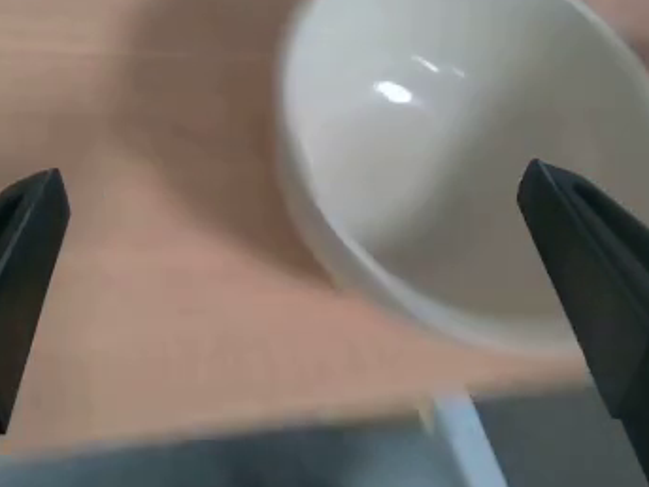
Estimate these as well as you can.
Query: Depth reading at pixel (x=485, y=161)?
A: 51.4 cm
B: 25.5 cm
Result: B
Query: Give me the depth of the bowl at (x=480, y=150).
A: 42.6 cm
B: 15.6 cm
C: 25.7 cm
Result: C
Query: How much distance separates the camera from pixel (x=449, y=114)?
A: 25.8 cm
B: 54.2 cm
Result: A
Query: What's the z-distance of pixel (x=83, y=363) from the camera?
A: 18.3 cm
B: 10.6 cm
Result: A
Query: Now determine: pixel (x=259, y=270) or pixel (x=610, y=231), which is farther from the camera?
A: pixel (x=610, y=231)
B: pixel (x=259, y=270)
Result: B
Query: Pixel (x=4, y=157) and pixel (x=365, y=361): which is further from the camera?
A: pixel (x=4, y=157)
B: pixel (x=365, y=361)
Result: B
Query: Could you tell me how far apart pixel (x=449, y=114) and the bowl at (x=480, y=150) really are?
Result: 1.9 cm
Query: How far from pixel (x=259, y=270) is pixel (x=365, y=361)?
A: 8.7 cm
B: 5.0 cm
Result: B
